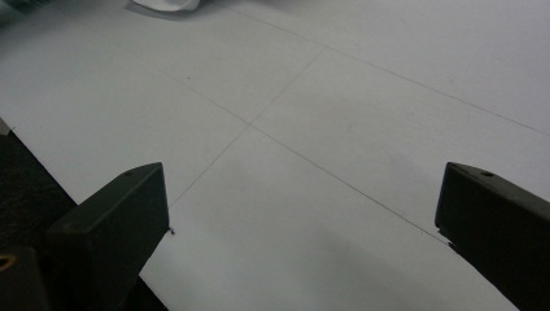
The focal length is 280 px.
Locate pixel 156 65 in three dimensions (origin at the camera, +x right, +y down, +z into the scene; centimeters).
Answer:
(-10.0, -7.6, 23.7)

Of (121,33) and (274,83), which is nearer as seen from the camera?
(274,83)

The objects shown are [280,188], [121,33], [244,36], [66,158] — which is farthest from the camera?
[121,33]

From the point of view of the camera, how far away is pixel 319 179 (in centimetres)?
16.7

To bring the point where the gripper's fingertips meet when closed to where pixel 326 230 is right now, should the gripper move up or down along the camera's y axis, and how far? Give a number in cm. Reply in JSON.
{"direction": "down", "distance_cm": 3.4}

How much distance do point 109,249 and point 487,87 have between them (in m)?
0.226

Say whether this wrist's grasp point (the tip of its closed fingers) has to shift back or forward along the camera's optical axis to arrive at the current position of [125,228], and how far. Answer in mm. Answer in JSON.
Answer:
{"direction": "back", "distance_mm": 43}

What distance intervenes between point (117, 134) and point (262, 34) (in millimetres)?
141

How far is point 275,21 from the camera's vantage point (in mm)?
248

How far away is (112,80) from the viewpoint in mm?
234

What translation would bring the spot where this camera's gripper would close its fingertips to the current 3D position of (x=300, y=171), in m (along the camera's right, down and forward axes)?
(0.007, 0.003, 0.059)

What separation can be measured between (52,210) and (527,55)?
0.334 metres

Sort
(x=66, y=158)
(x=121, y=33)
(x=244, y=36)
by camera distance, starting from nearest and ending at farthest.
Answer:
(x=66, y=158) → (x=244, y=36) → (x=121, y=33)

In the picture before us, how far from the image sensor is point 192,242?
15.8 cm

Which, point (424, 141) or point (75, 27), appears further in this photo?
point (75, 27)

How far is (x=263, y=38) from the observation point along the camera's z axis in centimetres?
23.8

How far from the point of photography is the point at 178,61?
0.776ft

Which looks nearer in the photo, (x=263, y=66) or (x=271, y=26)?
(x=263, y=66)

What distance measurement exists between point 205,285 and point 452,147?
0.161 metres

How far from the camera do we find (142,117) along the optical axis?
0.210m

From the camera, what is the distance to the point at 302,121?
190 millimetres

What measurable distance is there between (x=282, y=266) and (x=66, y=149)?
17.6 cm

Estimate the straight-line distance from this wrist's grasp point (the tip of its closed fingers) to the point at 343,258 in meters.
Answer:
0.062

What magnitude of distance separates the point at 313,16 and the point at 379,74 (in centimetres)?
8.6

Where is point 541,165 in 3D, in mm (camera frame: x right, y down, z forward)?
(148, 6, 155)

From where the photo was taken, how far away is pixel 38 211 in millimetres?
177

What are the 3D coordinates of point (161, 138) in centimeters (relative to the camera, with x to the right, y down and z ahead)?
(-7.9, -1.2, 19.8)
